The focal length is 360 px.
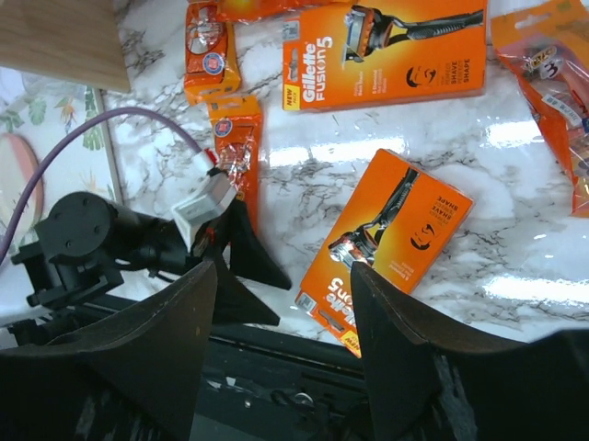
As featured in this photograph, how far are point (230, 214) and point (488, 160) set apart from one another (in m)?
0.259

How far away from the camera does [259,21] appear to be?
0.424 m

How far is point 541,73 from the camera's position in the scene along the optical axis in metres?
0.269

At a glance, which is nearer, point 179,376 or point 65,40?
point 179,376

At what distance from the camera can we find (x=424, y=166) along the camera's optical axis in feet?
1.148

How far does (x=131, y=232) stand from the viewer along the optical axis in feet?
1.118

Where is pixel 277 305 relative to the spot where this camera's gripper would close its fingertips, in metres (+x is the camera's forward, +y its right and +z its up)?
(0.309, -0.019, -0.086)

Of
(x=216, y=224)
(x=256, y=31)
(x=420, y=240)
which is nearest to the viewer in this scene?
(x=420, y=240)

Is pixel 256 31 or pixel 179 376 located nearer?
pixel 179 376

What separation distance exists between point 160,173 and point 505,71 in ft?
1.485

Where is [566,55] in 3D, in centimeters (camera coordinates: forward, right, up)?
(25.6, 19.3, 12.0)

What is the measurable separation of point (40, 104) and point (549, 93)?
0.808m

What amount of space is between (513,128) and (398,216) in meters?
0.123

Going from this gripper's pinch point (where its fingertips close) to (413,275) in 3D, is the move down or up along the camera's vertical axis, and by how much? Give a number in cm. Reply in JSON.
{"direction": "down", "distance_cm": 3.0}

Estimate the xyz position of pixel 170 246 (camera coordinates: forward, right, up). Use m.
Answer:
(0.367, -0.128, -0.025)

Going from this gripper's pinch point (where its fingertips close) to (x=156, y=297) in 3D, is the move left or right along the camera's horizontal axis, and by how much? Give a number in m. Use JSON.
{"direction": "left", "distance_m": 0.035}

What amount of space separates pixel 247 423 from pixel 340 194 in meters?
0.350

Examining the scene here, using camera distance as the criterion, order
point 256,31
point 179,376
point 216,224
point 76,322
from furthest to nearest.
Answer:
point 76,322 → point 256,31 → point 216,224 → point 179,376

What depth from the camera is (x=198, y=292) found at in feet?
0.396

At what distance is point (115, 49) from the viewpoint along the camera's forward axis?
1.780 ft

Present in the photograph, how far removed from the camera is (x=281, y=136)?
1.402ft

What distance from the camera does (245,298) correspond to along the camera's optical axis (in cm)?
36.8

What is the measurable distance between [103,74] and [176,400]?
21.80 inches

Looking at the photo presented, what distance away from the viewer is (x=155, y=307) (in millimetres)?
97

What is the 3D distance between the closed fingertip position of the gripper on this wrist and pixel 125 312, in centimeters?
6.7

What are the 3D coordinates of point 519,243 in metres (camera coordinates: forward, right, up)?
(0.316, 0.197, -0.018)

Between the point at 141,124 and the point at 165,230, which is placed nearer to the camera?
the point at 165,230
